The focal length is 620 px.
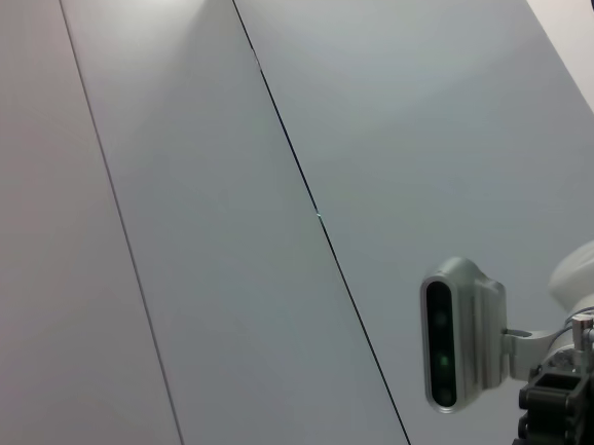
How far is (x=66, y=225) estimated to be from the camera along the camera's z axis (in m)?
0.591

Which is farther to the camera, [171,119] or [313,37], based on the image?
[313,37]

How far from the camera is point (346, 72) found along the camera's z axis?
984mm

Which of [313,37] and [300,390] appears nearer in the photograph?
[300,390]

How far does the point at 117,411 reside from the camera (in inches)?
21.41

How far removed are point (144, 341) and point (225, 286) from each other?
154mm

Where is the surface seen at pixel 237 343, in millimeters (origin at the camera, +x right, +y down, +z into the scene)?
(-67, 138, 711)

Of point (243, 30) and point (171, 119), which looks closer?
point (171, 119)

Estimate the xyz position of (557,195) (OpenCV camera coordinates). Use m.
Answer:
(0.334, -0.034, 0.821)

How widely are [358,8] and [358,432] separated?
0.626m

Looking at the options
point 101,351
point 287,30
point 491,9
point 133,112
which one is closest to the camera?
point 101,351

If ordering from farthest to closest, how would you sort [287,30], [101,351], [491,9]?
[287,30] > [491,9] > [101,351]

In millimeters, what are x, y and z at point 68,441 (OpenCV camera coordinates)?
(-181, 173, 496)

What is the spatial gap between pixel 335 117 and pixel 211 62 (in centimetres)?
21.1

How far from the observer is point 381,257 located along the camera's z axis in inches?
36.80

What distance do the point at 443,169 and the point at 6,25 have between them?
57.9 centimetres

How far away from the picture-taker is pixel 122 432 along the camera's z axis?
1.770ft

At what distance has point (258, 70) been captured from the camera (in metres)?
1.070

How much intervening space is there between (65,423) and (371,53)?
2.272 feet

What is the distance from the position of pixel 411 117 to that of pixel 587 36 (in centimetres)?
74.6

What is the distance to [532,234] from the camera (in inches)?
32.70

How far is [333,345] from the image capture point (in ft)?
2.836

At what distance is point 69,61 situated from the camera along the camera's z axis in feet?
2.297
